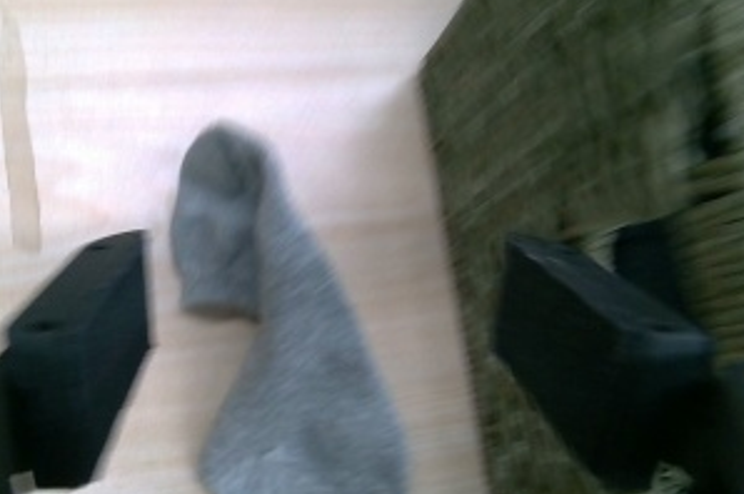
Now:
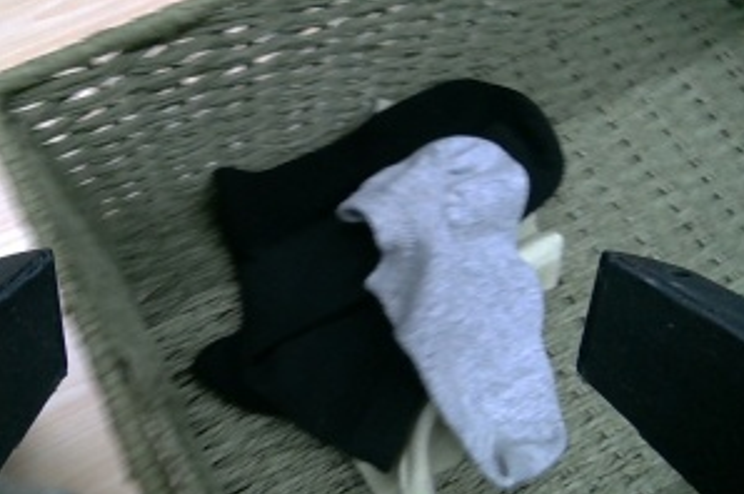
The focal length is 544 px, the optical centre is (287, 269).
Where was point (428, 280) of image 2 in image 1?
out of view
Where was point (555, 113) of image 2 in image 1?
out of view
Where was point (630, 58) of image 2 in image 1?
out of view
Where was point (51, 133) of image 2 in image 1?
out of view
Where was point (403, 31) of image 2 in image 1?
out of view
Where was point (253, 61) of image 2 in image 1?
out of view
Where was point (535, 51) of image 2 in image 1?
out of view
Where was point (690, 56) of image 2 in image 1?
out of view
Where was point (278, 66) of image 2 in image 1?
out of view
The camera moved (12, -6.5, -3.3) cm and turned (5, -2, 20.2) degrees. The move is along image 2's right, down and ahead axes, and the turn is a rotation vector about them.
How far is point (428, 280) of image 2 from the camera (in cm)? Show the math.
Same point in image 1: out of view, so can't triangulate
Depth by eye ≈ 19.0 cm
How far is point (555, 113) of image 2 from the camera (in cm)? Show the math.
Same point in image 1: out of view, so can't triangulate
Depth by eye ≈ 28.1 cm
